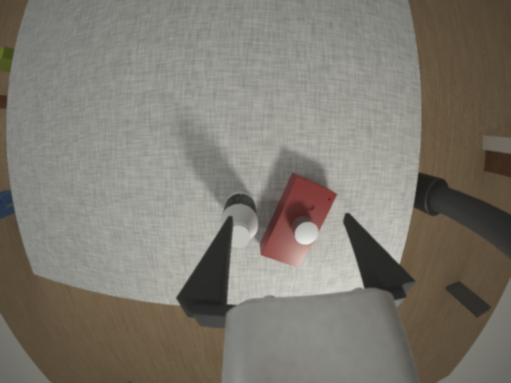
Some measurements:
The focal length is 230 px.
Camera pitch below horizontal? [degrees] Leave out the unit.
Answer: 77
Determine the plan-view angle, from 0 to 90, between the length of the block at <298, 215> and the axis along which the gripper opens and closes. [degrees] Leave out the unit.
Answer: 66
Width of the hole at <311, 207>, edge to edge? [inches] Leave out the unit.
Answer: 0.4
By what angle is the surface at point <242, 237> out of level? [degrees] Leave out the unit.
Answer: 0
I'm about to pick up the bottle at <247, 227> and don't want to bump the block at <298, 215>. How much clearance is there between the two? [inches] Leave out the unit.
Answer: 1.3
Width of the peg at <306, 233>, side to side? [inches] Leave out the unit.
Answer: 1.5
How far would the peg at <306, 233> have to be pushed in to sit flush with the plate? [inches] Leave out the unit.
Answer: 1.1
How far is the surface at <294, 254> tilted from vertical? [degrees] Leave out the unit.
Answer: 90
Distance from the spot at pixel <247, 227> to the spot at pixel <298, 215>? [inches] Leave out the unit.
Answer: 4.5
